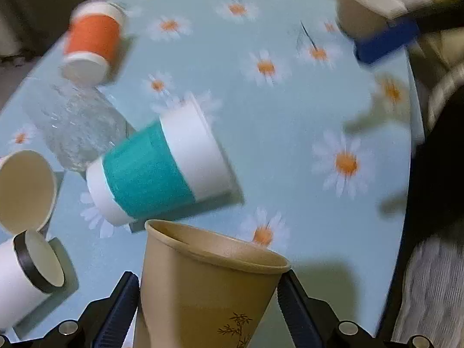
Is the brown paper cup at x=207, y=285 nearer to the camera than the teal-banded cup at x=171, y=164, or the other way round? It's the brown paper cup.
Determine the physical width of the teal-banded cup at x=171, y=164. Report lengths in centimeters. Around 5.8 cm, I'd say.
